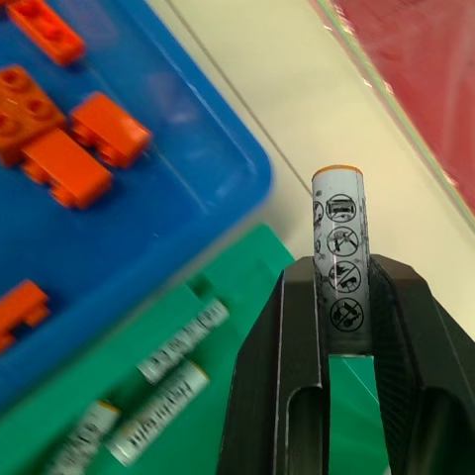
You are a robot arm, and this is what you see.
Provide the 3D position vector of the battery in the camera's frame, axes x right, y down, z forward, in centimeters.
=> (-4.4, 6.7, 18.1)
